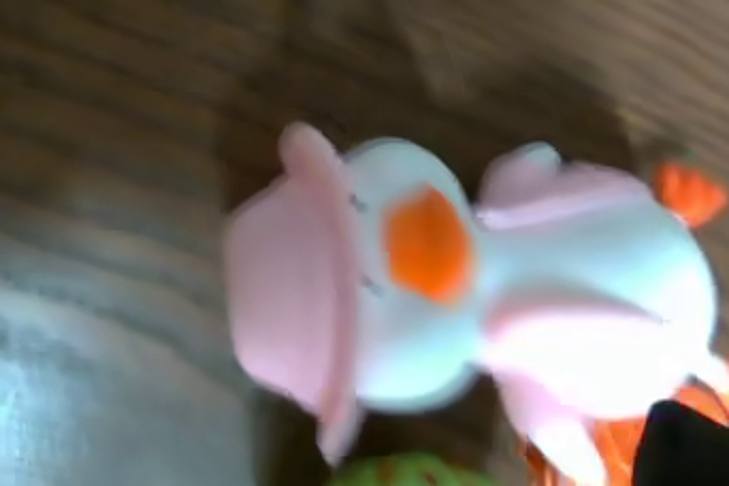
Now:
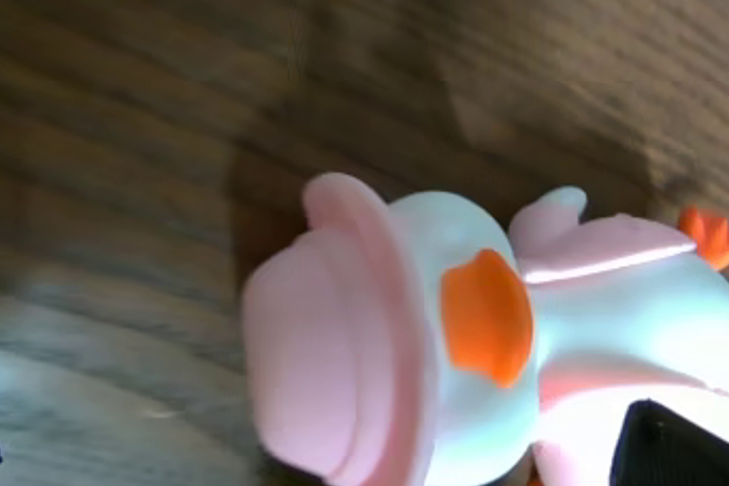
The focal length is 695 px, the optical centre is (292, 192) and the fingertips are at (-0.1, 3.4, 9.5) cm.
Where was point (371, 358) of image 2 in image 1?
[318, 285]
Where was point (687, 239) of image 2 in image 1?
[646, 188]
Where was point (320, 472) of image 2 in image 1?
[285, 391]
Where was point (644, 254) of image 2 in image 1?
[599, 199]
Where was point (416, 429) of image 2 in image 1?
[352, 341]
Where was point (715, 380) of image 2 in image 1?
[663, 312]
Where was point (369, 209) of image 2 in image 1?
[321, 155]
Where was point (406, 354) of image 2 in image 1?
[342, 277]
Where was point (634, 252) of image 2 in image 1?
[590, 198]
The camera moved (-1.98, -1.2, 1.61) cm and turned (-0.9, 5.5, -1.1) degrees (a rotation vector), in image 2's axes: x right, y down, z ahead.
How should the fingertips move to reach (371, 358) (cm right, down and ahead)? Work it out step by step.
Match in image 1: (318, 285)
Lens distortion: small
With the camera's turn undone = (318, 285) rotated by (0.9, -5.5, 1.1) degrees = (250, 274)
Shift in x = 250 - 371 = -121 px
Pixels from centre = 250 - 292 = -42 px
Depth = (focal length * move right - pixels from centre * move ahead) / shift = (695 * (-1.98) - (-42) * 1.61) / (-121) = (-1376.1 - (-67.62)) / (-121) = -1308.48 / (-121) = 10.8 cm
Right of the camera = (x - centre x) * depth / focal length = (371 - 292) * 10.8 / 695 = 1.2 cm
Down from the camera = (y - centre y) * depth / focal length = (358 - 192) * 10.8 / 695 = 2.6 cm
Offset = (right, down, depth) - fingertips = (1.2, 2.6, 10.8) - (-0.1, 3.4, 9.5) = (1.3, -0.8, 1.3) cm
If I closed now, would that point be between the fingertips? maybe
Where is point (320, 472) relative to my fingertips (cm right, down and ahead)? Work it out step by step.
Match in image 1: (285, 391)
Lens distortion: small
With the camera's turn undone = (285, 391) rotated by (0.9, -5.5, 1.1) degrees = (214, 380)
Shift in x = 214 - 320 = -106 px
Pixels from centre = 214 - 292 = -78 px
Depth = (focal length * move right - pixels from centre * move ahead) / shift = (695 * (-1.98) - (-78) * 1.61) / (-106) = (-1376.1 - (-125.58)) / (-106) = -1250.52 / (-106) = 11.8 cm
Right of the camera = (x - centre x) * depth / focal length = (320 - 292) * 11.8 / 695 = 0.5 cm
Down from the camera = (y - centre y) * depth / focal length = (472 - 192) * 11.8 / 695 = 4.8 cm
Offset = (right, down, depth) - fingertips = (0.5, 4.8, 11.8) - (-0.1, 3.4, 9.5) = (0.6, 1.4, 2.3) cm
If I closed now, would that point be between the fingertips? no
